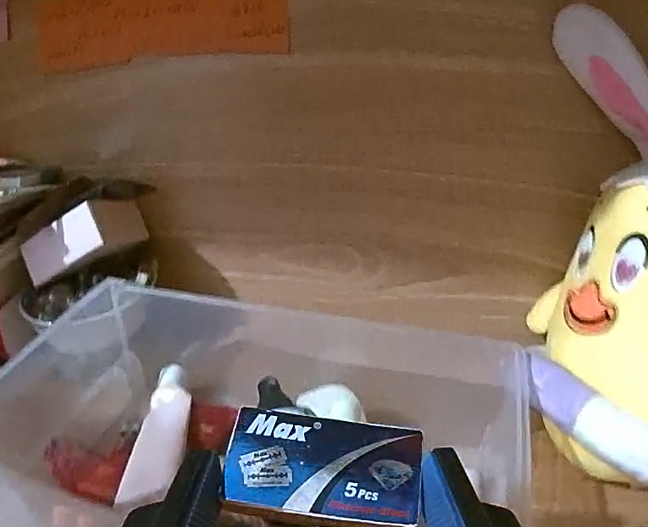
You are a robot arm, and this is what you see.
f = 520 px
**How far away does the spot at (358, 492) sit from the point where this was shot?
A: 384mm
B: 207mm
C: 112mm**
C: 112mm

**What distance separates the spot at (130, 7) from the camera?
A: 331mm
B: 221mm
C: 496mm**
A: 331mm

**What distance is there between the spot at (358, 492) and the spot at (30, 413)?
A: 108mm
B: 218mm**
B: 218mm

